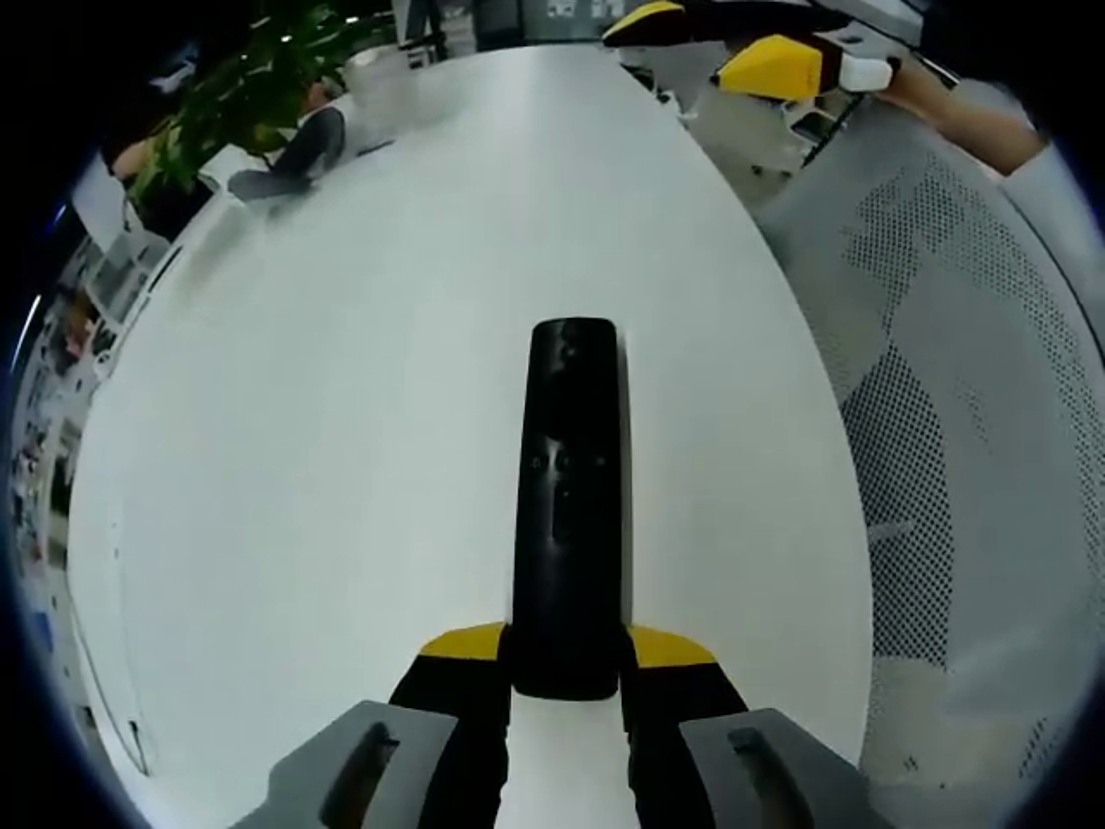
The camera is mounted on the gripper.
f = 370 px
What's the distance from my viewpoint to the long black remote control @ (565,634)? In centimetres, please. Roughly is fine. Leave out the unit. 11
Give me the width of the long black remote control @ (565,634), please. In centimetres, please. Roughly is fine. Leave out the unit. 3
